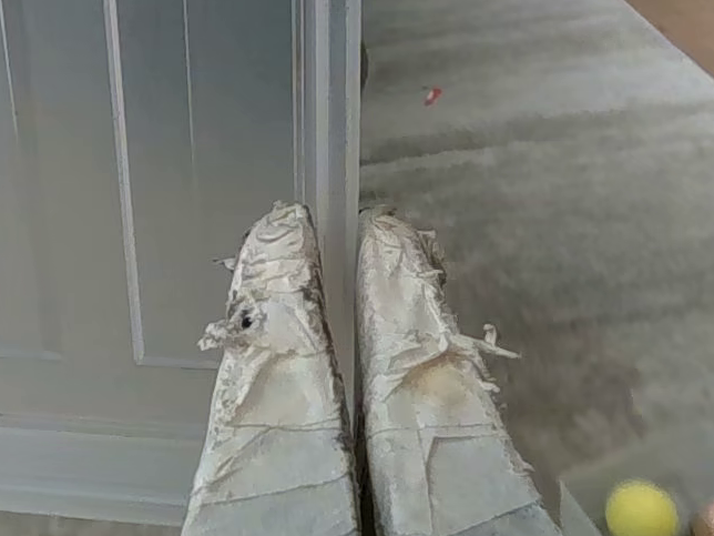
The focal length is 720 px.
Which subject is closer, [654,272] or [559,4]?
[654,272]

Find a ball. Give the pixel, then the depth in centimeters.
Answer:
(641, 519), 71.8 centimeters

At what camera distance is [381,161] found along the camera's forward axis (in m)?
1.27

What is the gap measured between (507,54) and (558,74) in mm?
127

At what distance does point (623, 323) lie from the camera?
3.209 feet

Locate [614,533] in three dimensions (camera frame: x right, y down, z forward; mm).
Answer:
(252, 264, 740)

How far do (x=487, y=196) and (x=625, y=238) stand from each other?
0.21 m

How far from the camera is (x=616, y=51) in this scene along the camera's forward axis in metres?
1.53

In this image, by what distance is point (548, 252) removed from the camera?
1.08 metres

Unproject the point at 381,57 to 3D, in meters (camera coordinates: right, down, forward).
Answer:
(0.046, -0.453, 1.556)

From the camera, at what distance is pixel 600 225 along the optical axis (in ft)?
3.69

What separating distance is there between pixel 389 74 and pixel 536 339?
0.75 metres

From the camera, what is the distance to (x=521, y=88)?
4.708ft

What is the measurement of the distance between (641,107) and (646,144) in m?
0.13

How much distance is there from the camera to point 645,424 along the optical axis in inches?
33.94

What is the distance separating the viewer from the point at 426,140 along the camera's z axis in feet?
4.29

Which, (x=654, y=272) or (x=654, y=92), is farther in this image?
(x=654, y=92)
